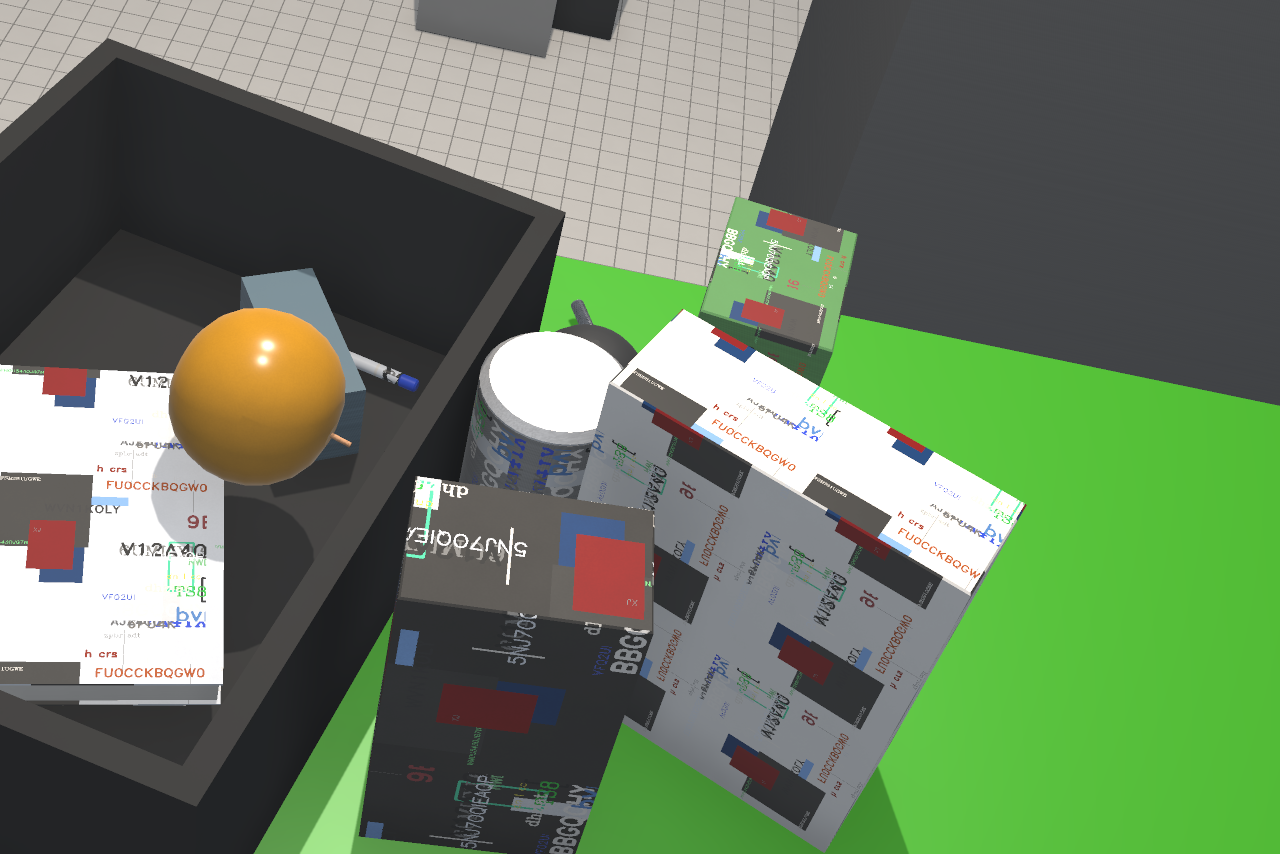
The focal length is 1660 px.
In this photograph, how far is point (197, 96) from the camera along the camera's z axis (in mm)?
861

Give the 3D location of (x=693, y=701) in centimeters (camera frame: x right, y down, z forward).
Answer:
(2.4, 12.4, 74.9)

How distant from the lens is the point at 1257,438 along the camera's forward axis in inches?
40.48

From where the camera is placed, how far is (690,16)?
8.860 ft

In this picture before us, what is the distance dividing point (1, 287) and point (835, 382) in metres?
0.464

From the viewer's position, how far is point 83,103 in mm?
845

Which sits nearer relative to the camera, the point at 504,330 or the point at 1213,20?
the point at 504,330

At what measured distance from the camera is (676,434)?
65.8 cm

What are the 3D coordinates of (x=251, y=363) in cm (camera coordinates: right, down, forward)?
(-17.1, -2.8, 73.0)

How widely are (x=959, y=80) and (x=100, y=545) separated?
104.7 cm

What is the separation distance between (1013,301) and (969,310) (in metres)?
0.046

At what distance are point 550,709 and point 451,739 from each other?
4.6cm

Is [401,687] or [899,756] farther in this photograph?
[899,756]

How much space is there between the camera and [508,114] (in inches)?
95.19

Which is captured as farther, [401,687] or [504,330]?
[504,330]

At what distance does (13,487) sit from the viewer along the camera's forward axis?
74.7 cm

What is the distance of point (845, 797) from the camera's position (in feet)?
2.395

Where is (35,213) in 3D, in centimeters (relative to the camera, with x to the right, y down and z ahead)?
(-30.6, -10.8, 84.0)

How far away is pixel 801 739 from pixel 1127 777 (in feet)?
0.674

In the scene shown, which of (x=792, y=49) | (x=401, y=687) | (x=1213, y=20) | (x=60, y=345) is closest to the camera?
(x=401, y=687)

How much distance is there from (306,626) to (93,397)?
0.712ft

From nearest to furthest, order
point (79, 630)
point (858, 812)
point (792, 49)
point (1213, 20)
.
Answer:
point (79, 630), point (858, 812), point (1213, 20), point (792, 49)

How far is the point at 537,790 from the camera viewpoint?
69.0 cm
